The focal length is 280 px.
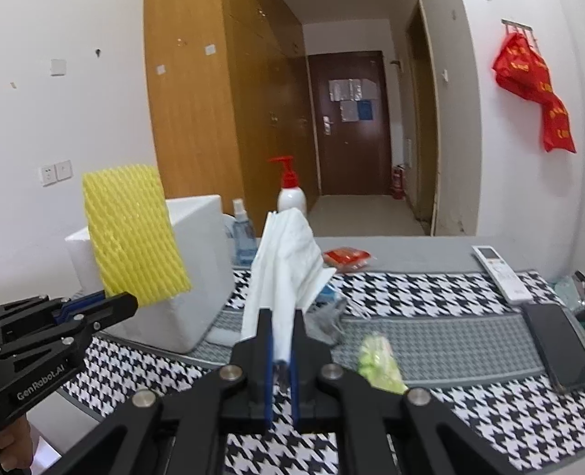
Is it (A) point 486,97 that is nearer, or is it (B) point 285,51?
(A) point 486,97

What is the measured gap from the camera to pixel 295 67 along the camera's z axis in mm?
2812

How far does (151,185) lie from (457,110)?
168.9 cm

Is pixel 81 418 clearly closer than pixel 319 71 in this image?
Yes

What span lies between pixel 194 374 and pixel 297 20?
13.040ft

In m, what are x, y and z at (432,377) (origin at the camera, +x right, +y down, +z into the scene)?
(0.149, 0.146, 0.245)

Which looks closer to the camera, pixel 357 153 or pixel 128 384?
pixel 128 384

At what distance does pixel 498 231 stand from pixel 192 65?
1.900 m

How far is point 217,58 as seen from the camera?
1.293 metres

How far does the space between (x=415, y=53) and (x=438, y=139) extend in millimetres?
1089

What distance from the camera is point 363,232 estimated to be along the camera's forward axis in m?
2.619

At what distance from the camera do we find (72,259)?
300mm

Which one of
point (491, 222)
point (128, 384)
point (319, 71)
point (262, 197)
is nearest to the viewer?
point (128, 384)

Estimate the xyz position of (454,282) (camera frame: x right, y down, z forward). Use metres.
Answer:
(0.266, 0.071, 0.406)

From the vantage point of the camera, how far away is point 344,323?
0.354m

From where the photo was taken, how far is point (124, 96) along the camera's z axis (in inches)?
49.93

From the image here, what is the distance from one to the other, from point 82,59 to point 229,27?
2.752ft

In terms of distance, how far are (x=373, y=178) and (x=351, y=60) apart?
5.551 ft

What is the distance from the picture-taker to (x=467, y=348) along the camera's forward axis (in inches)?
10.66

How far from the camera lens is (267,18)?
185.5 cm

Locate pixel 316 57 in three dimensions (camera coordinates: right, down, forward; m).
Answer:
(0.358, -2.472, 3.309)

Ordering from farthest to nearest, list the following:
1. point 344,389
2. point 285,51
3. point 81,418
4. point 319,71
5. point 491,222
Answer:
1. point 319,71
2. point 285,51
3. point 491,222
4. point 81,418
5. point 344,389

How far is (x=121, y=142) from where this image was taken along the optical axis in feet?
4.266
